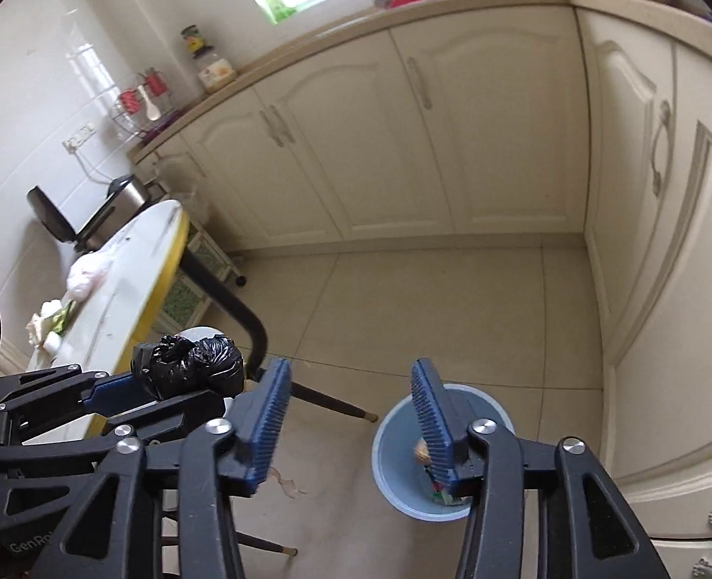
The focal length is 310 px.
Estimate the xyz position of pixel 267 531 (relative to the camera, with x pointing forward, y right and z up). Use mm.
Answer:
(604, -222, -623)

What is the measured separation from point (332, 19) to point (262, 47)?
32.2 cm

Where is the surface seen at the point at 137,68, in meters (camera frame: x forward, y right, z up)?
(0.887, -0.979, 1.004)

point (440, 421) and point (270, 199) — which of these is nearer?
point (440, 421)

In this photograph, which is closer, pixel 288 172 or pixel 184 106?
pixel 288 172

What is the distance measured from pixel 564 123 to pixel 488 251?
0.463 metres

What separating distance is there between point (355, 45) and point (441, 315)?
69.9 cm

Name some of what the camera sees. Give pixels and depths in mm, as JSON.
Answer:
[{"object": "blue bin", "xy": [392, 454], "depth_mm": 488}, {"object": "pale bag", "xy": [91, 270], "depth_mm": 301}]

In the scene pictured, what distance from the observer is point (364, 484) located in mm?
622

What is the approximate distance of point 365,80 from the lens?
1.896 feet

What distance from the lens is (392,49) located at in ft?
1.642

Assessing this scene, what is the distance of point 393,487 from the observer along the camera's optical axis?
421mm

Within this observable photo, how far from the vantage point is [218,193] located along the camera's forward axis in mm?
1023

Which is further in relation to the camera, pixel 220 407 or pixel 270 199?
pixel 270 199

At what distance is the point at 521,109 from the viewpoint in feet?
1.681

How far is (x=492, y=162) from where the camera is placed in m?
0.649

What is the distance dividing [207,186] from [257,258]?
439mm

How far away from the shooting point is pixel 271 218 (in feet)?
3.486
